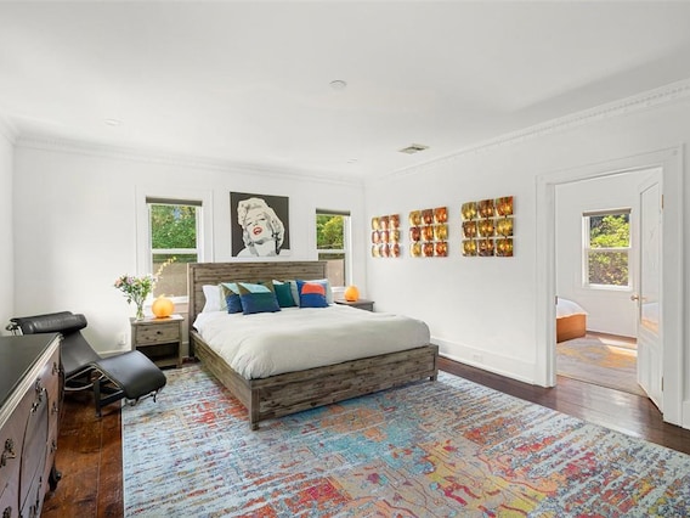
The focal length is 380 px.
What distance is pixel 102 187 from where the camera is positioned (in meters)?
4.42

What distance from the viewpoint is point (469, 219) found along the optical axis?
4.74 metres

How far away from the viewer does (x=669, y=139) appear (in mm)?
3141

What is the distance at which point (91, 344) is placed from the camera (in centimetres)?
434

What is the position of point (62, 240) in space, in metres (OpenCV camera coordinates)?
(-3.24, -0.22, 4.18)

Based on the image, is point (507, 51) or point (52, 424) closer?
point (52, 424)

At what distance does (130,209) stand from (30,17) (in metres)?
2.82

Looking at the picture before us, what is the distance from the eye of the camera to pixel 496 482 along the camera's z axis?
2304mm

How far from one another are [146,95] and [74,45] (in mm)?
737

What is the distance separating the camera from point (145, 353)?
4.59 m

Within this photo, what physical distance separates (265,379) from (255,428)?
0.37m

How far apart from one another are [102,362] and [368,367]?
95.2 inches

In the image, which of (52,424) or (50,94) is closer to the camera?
(52,424)

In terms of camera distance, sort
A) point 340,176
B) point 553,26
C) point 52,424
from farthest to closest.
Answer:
point 340,176, point 553,26, point 52,424

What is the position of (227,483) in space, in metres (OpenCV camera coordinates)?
(-0.71, 1.34, 2.24)

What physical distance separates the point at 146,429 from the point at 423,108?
11.7 ft

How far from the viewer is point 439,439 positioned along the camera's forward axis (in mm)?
2803

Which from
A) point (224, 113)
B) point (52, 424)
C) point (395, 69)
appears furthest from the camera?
point (224, 113)

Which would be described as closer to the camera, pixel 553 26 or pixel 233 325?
pixel 553 26

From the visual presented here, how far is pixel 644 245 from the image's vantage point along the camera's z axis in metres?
4.00

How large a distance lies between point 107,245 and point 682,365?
5752mm

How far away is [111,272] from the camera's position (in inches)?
175

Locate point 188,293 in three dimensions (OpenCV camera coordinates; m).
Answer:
(-2.08, 0.46, 4.92)
